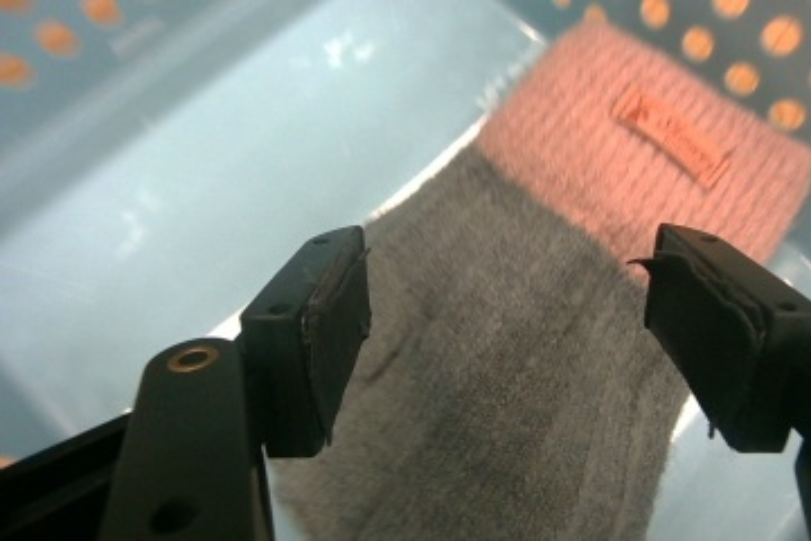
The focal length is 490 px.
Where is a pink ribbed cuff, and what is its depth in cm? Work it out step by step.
Position in the image: (595, 170)
Endpoints: (526, 81), (774, 244)
Span in the image = √((774 - 526)² + (244 - 81)²) = 297 px
Real span ≈ 10.1 cm
Depth = focal length · real span / span in the image = 490 · 10.1 / 297 = 16.7 cm
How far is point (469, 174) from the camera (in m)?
0.17
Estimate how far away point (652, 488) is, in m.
0.15
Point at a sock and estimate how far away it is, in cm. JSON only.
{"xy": [514, 395], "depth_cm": 15.0}
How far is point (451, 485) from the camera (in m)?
0.14
